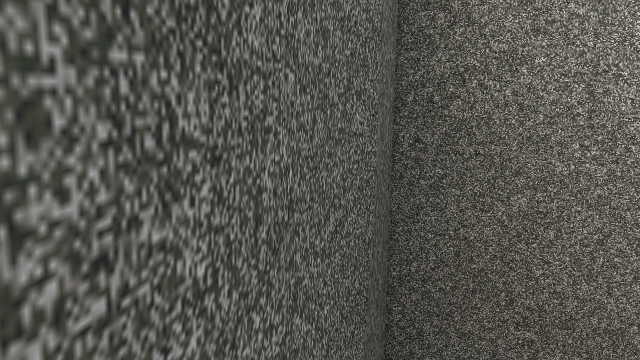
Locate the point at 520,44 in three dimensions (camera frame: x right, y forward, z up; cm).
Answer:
(91.9, 249.8, 62.1)

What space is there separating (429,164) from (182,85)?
234.6cm

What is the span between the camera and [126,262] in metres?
0.352

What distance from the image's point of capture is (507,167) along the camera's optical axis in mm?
2602

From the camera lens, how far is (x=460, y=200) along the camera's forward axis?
2.673 meters

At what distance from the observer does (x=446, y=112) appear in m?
2.616

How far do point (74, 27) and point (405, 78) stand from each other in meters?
2.434

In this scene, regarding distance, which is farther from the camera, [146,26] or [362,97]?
[362,97]

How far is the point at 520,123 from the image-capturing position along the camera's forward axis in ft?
8.387

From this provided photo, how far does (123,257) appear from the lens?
34.8 centimetres

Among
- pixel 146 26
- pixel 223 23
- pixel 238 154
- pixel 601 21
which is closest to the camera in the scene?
pixel 146 26

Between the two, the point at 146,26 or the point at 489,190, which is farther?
the point at 489,190

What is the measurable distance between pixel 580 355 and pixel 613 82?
4.342 feet

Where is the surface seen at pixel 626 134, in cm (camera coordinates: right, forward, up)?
(139.0, 247.2, 20.6)

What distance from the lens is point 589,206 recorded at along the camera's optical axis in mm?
2557

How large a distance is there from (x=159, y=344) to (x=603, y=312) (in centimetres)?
272.3

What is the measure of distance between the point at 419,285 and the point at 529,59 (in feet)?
3.993

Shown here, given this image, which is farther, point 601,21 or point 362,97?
point 601,21

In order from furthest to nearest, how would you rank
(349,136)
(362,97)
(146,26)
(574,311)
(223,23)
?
(574,311), (362,97), (349,136), (223,23), (146,26)

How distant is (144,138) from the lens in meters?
0.366

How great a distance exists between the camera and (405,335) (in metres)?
2.850

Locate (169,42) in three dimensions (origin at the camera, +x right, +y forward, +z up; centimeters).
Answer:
(-10.9, 39.4, 9.9)

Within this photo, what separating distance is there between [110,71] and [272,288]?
428mm
